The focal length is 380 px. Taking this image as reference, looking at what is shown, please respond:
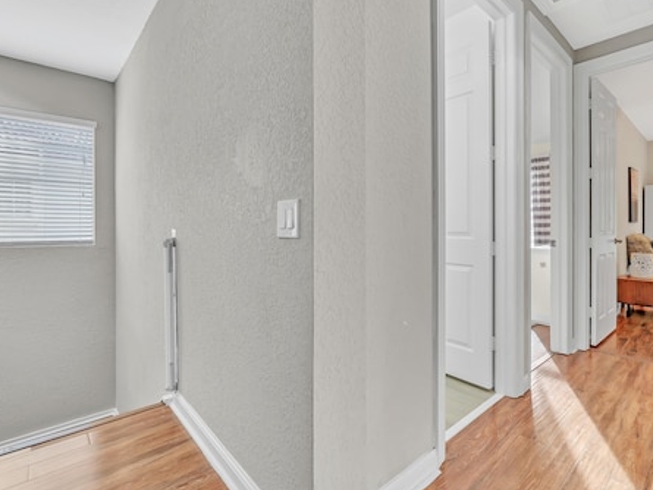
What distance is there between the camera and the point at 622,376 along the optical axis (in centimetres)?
257

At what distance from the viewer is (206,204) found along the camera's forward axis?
178 cm

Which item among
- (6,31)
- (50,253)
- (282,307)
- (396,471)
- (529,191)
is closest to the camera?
(282,307)

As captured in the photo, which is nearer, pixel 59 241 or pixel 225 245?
pixel 225 245

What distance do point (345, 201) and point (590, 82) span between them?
303cm

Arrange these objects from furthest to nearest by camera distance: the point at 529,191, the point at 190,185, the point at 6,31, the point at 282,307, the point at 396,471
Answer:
1. the point at 6,31
2. the point at 529,191
3. the point at 190,185
4. the point at 396,471
5. the point at 282,307

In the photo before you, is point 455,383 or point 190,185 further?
point 455,383

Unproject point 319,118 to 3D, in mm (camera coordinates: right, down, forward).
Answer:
(-19, -368, 1078)

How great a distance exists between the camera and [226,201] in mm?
1587

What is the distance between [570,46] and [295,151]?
3070 millimetres

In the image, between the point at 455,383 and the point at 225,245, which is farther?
the point at 455,383

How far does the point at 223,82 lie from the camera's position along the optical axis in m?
1.58

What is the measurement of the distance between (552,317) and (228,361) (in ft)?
8.59

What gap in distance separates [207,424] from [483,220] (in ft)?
6.12

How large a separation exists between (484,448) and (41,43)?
404 centimetres

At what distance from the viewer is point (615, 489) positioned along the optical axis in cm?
149

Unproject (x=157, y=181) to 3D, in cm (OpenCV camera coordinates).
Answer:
(-108, -42, 248)

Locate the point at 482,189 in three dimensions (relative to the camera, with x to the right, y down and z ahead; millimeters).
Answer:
(971, -348, 2316)

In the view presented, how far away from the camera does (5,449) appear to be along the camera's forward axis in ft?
11.0

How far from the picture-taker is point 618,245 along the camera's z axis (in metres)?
4.33

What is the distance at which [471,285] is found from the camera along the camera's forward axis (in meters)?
2.42

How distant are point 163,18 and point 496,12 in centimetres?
201

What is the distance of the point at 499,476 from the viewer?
1.60m
